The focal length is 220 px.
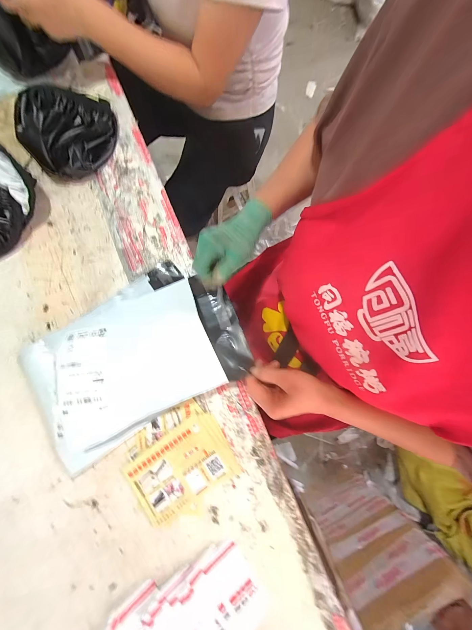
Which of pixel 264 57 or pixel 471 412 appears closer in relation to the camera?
pixel 471 412

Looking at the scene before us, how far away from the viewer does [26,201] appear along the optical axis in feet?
1.30

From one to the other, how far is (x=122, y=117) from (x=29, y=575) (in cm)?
81.4

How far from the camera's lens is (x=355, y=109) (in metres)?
0.21

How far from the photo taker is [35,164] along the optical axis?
42.6cm

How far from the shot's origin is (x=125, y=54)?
17.60 inches

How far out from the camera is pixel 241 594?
32.3 cm

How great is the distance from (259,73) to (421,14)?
67.9 centimetres

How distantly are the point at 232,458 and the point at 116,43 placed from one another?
78.3cm

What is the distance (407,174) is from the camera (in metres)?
0.17

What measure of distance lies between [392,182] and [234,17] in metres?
0.58

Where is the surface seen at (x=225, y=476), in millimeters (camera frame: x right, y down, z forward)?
(-17, 252, 350)

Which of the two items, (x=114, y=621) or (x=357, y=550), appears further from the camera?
(x=357, y=550)

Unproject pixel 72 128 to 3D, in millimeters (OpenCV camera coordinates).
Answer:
(-283, -323, 389)

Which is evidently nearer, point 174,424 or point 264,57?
point 174,424

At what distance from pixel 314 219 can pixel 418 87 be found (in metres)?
0.12

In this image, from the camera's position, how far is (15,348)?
1.265 feet

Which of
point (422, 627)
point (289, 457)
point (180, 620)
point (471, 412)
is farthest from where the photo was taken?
point (289, 457)

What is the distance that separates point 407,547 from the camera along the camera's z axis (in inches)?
25.34

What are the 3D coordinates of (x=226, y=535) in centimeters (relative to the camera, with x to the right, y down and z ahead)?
(-1.5, 33.2, 33.8)

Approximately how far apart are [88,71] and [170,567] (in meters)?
0.94

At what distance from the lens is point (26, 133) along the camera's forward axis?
0.38m

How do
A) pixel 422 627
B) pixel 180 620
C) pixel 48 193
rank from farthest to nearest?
pixel 422 627, pixel 48 193, pixel 180 620
